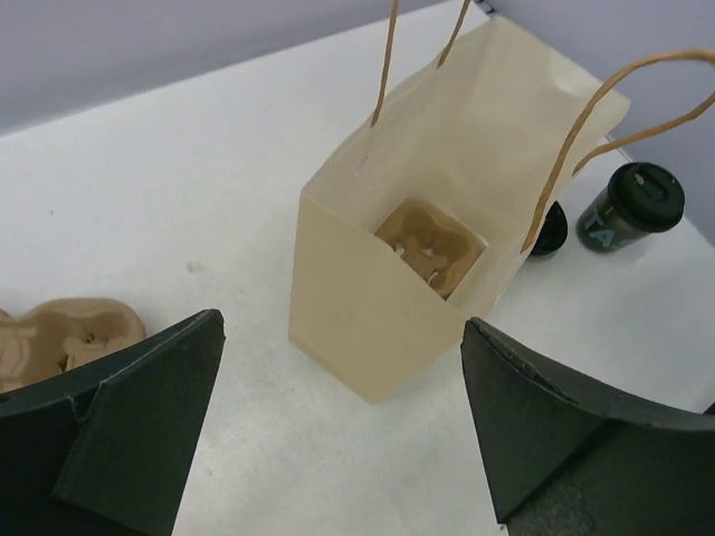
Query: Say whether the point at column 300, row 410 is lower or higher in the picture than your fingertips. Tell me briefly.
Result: The point at column 300, row 410 is lower in the picture.
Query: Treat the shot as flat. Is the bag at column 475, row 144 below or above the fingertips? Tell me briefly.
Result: In the shot, the bag at column 475, row 144 is above the fingertips.
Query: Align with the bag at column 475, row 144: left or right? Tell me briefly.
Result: Right!
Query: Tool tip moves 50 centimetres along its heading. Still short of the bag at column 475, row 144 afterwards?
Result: no
